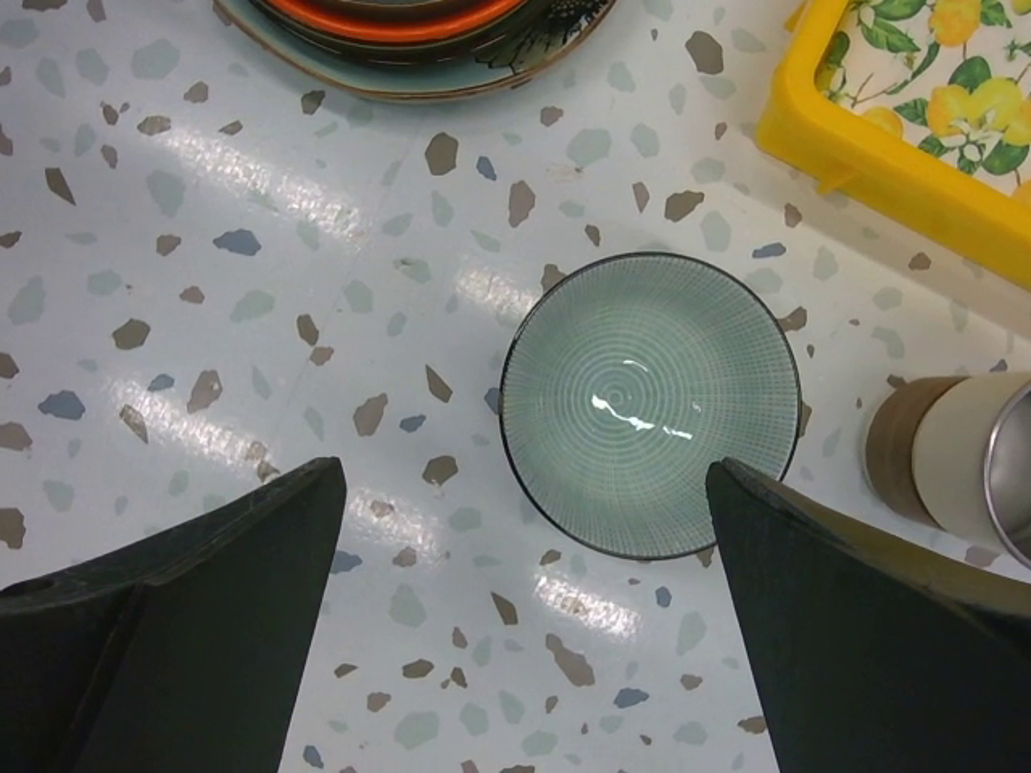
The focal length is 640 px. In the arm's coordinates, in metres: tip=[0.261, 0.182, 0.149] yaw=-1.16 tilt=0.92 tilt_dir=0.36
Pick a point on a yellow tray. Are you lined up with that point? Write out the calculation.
Yellow tray: at (822, 137)
Spot straight below the gripper: (510, 454)
Gap right in the picture ≈ 0.116 m
Gap up in the picture ≈ 0.118 m
Picture right, in the arm's axes = (cos(yaw), sin(yaw)) = (cos(-1.16), sin(-1.16)) = (0.399, -0.917)
Picture up, in the arm's axes = (-sin(yaw), cos(yaw)) = (0.917, 0.399)
Move = gap right × picture right + gap up × picture up = 0.116 × (0.399, -0.917) + 0.118 × (0.917, 0.399) = (0.154, -0.059) m
Target = tip + move = (0.261, 0.182) + (0.154, -0.059) = (0.415, 0.123) m
Length of the move = √(0.154² + (-0.059)²) = 0.165 m
Lined up (within 0.02 m)? 0.165 ≥ 0.02, so no
